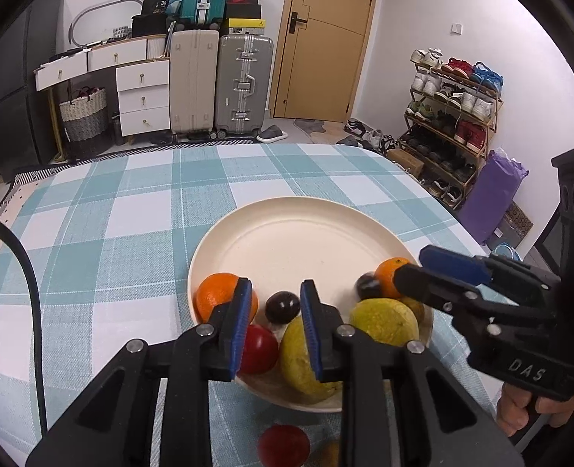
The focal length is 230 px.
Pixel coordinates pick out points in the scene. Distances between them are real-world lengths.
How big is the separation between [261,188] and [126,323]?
0.26 metres

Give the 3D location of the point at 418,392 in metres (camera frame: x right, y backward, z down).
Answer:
(0.039, -0.048, 0.046)

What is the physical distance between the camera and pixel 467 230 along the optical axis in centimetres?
138.9

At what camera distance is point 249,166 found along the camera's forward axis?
38.1 cm

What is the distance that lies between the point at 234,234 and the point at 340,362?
0.617 feet

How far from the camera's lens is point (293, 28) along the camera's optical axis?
62.18 inches

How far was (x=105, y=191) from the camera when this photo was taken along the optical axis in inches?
10.81

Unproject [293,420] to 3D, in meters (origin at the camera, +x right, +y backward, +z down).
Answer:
(0.007, -0.133, 0.140)

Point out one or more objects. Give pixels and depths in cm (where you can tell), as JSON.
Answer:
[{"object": "red fruit", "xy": [257, 347], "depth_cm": 13.7}, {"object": "small yellow-brown fruit", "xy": [329, 458]}, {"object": "cream plate", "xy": [301, 230], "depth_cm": 27.1}]

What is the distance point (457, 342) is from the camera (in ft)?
0.64

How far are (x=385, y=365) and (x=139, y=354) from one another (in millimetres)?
84

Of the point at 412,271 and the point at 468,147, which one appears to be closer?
the point at 412,271

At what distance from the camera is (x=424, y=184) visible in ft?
5.41

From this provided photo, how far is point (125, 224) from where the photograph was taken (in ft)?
0.79

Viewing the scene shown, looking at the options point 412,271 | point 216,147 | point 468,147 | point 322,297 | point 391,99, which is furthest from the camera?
point 391,99

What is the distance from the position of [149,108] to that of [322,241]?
1.73 metres

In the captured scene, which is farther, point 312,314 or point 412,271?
point 412,271

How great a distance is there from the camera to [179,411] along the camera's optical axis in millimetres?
42
